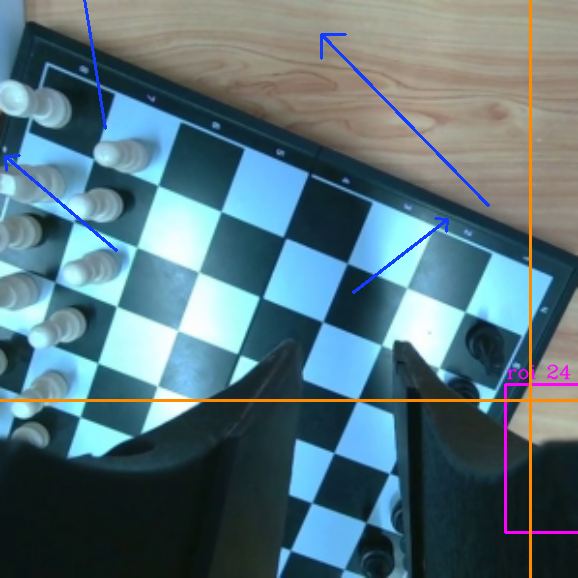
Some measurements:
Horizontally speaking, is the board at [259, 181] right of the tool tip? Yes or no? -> No.
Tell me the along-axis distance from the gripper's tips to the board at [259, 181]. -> 11.3 centimetres.
